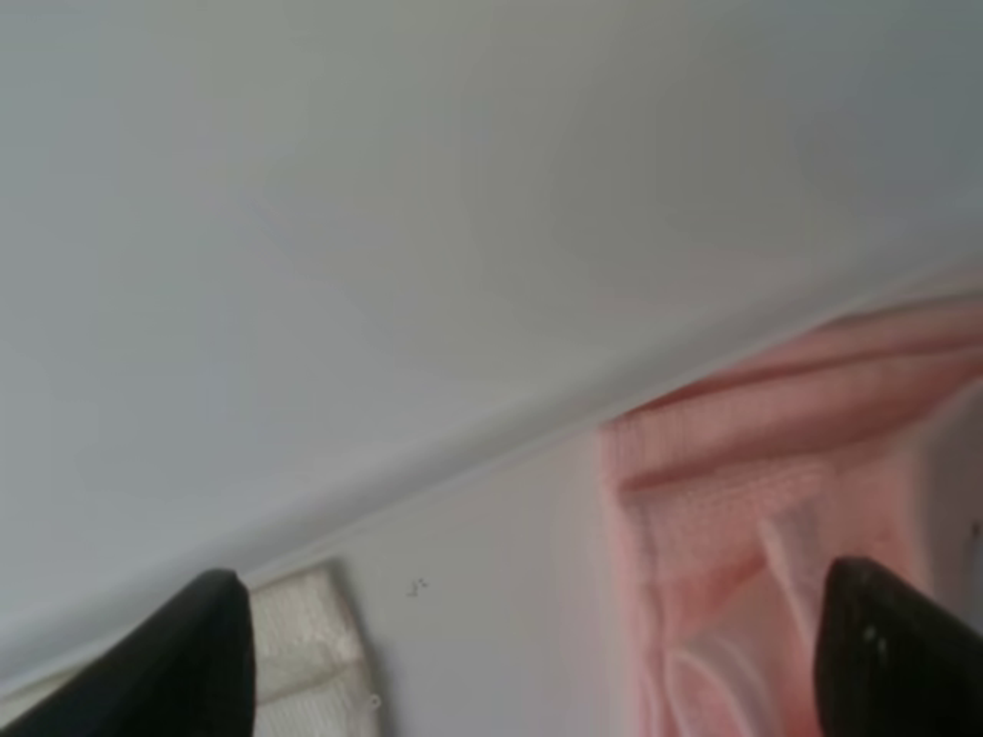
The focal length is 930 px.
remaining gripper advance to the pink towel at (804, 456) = 94 millimeters
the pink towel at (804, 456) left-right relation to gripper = right
